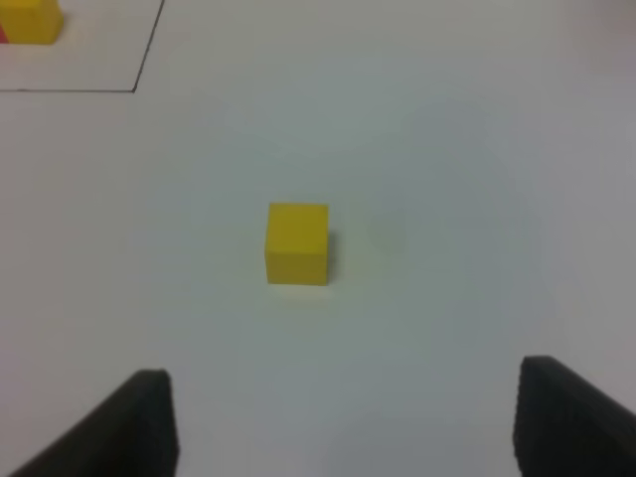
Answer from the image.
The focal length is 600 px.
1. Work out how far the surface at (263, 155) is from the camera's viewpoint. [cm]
Its depth is about 48.1 centimetres.
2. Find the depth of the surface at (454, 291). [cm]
The surface at (454, 291) sits about 40.5 centimetres away.
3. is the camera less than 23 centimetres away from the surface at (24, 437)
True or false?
false
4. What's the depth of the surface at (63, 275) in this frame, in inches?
About 16.1 inches from the camera.
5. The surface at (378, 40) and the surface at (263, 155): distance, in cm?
~18.4 centimetres
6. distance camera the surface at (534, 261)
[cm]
It's about 42.2 centimetres away.
